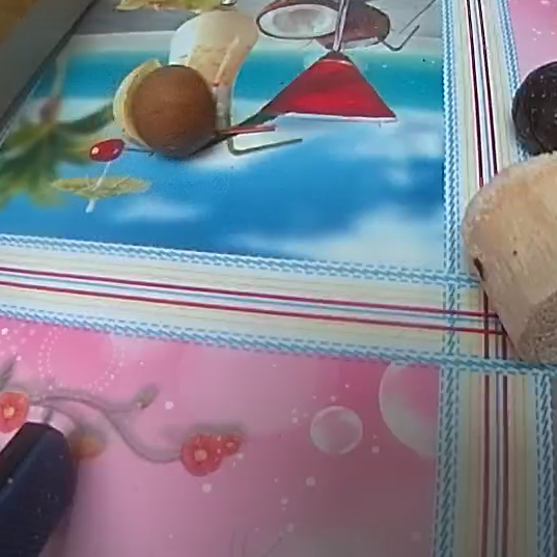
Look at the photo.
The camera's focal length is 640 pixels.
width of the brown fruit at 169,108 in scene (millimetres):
21
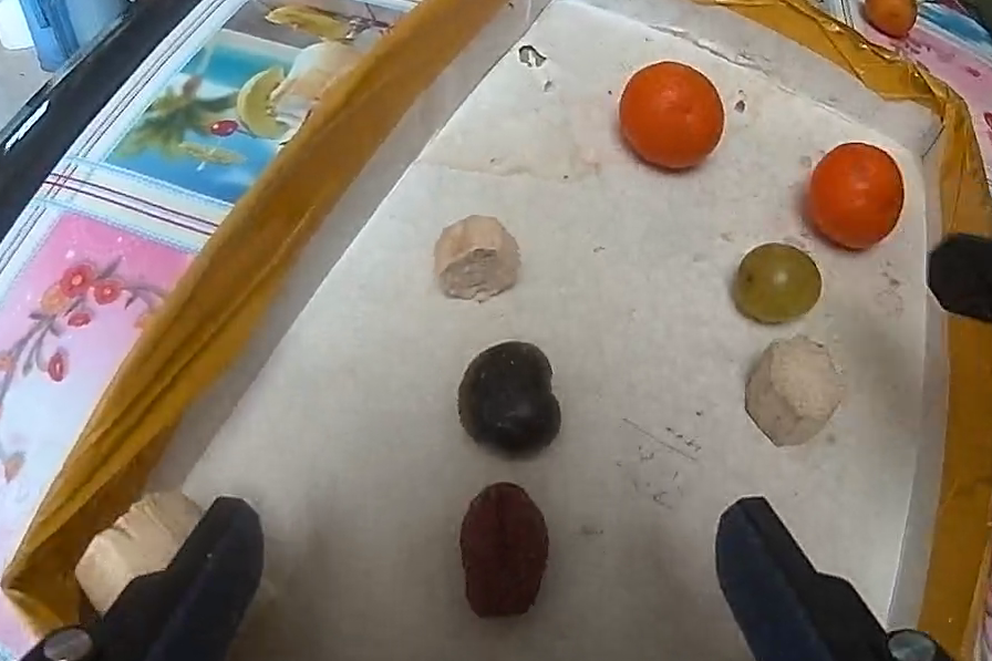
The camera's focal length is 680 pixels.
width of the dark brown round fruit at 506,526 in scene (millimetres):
19
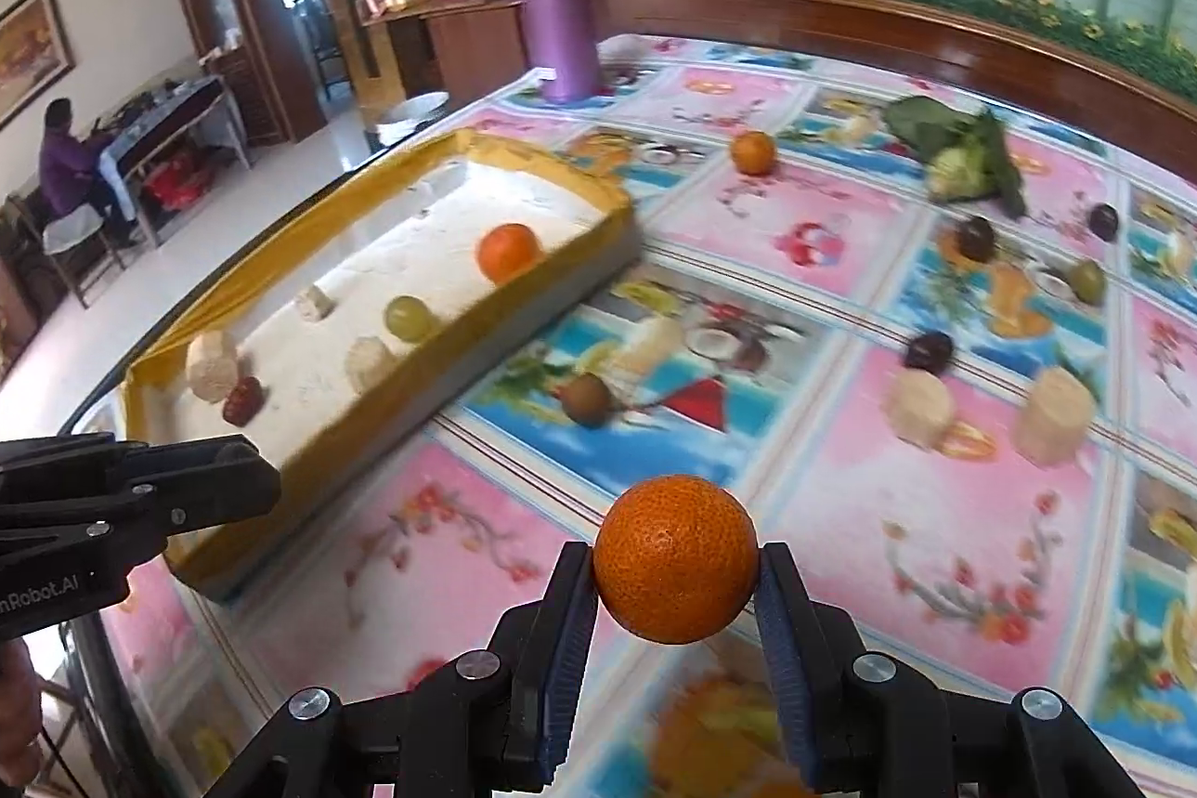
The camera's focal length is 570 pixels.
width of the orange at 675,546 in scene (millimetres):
33
